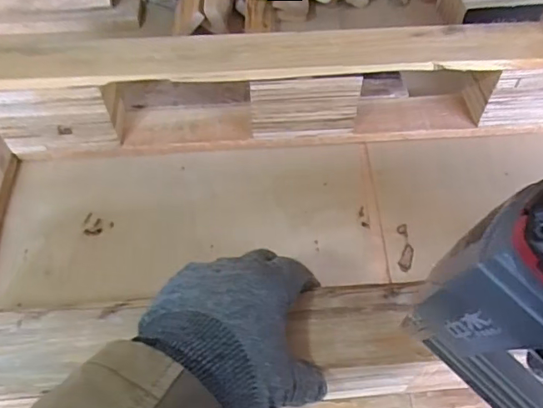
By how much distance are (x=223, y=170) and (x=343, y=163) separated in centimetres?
13.8

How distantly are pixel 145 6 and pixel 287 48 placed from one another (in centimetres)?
31.3

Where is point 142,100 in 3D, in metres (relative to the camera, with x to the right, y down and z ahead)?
(-0.154, -0.124, 0.620)

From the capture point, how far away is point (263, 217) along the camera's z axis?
54.3cm

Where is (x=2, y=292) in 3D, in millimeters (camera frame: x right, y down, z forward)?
(-256, 84, 498)

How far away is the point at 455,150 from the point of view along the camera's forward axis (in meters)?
0.60

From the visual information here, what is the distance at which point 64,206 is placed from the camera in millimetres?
552

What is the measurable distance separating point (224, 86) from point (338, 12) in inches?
8.81

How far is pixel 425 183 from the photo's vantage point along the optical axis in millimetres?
574

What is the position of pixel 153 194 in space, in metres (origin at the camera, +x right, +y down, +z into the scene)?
(-0.129, -0.010, 0.564)

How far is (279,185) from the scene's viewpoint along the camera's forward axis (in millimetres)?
561

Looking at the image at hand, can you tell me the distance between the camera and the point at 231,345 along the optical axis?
28.2cm

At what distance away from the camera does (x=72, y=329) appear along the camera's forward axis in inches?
13.91

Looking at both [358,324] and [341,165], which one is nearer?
[358,324]

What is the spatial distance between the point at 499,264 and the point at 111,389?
0.612 feet

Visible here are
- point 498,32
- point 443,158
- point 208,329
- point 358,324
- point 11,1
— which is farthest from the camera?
point 11,1

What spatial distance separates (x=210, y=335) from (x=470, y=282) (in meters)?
0.14

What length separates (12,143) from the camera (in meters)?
0.57

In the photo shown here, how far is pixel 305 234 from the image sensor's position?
1.747 feet

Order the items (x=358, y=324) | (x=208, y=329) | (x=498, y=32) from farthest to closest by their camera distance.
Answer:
(x=498, y=32) → (x=358, y=324) → (x=208, y=329)

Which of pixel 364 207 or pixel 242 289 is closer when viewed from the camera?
pixel 242 289

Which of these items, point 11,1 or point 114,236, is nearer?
point 114,236

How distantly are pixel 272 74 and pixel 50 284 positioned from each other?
300 millimetres
